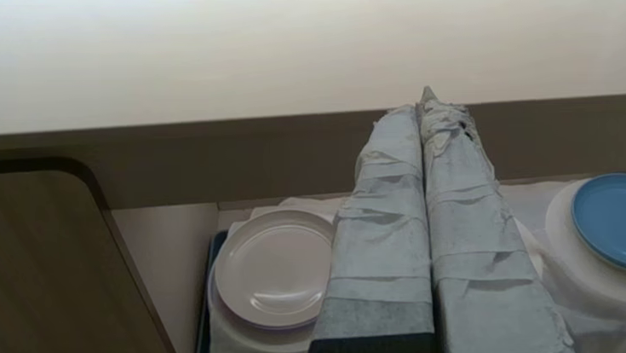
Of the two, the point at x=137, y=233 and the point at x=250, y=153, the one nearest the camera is the point at x=250, y=153.
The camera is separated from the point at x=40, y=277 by 54.9 centimeters.
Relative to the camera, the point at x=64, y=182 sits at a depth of 46.0 centimeters.
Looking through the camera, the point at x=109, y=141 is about 44.0 centimeters away.
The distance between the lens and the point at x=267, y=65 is 47.9 centimeters.
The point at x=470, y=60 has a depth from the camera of 46.6 centimeters.
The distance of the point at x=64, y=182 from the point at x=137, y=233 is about 13.3 centimeters.
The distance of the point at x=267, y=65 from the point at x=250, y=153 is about 8.3 centimeters.
